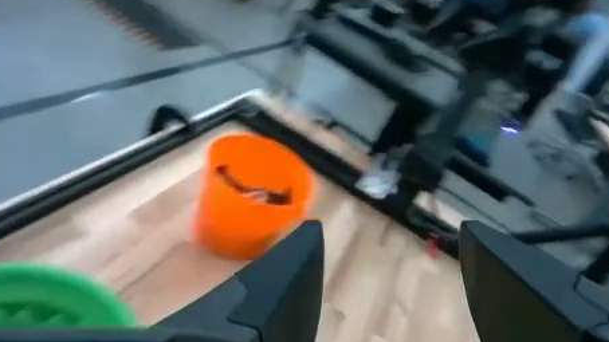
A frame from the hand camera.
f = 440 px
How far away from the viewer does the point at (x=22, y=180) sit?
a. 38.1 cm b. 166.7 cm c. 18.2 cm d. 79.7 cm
b

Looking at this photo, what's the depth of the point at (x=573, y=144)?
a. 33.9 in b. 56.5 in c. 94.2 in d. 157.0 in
d

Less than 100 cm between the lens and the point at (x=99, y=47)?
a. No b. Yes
a

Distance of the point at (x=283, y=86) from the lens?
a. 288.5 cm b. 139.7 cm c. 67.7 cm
b

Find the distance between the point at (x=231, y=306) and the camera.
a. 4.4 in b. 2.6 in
b

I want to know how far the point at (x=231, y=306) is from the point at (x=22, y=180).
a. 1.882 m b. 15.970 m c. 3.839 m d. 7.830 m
a

